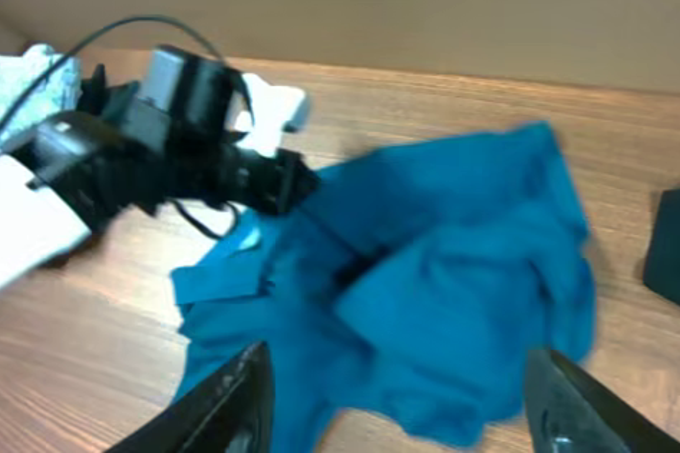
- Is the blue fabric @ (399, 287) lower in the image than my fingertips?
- no
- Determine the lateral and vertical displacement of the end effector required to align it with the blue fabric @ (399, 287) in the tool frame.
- left by 0.4 inches, down by 7.8 inches
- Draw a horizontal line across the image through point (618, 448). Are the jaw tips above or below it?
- above
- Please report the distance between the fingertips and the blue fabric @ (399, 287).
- roughly 14.1 inches
